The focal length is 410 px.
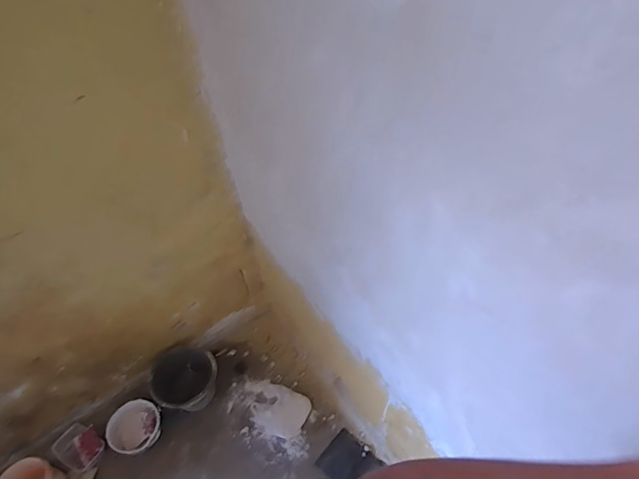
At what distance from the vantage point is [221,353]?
1690mm

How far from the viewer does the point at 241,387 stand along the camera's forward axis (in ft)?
5.221

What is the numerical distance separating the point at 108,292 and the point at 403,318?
942mm

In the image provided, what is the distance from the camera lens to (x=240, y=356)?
1.686 meters

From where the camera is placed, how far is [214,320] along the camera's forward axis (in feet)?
5.331

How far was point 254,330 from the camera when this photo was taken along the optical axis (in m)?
1.707

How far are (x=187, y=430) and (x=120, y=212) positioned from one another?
838 mm

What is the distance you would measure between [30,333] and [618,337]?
139.5 centimetres

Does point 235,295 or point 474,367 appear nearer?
point 474,367

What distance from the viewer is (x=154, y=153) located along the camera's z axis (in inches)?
45.83

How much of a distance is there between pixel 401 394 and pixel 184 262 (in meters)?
0.838

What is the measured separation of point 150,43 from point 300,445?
52.18 inches

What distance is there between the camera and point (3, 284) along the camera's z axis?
1.067m

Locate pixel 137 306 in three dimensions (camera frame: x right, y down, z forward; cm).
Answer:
(-60.4, 22.8, 137.3)

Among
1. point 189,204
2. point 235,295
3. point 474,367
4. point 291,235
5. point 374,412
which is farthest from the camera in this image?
point 235,295

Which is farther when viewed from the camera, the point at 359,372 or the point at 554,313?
the point at 359,372

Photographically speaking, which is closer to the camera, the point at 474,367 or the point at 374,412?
the point at 474,367

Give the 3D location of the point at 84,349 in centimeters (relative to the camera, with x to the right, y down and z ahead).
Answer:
(-76.4, 36.1, 133.5)

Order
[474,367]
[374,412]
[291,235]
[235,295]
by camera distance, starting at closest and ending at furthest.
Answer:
[474,367] < [291,235] < [374,412] < [235,295]

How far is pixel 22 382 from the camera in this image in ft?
4.175

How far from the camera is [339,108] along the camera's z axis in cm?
93.7

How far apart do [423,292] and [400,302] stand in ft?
0.346

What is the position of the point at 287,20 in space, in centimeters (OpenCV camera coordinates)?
(-6.5, -45.2, 89.7)
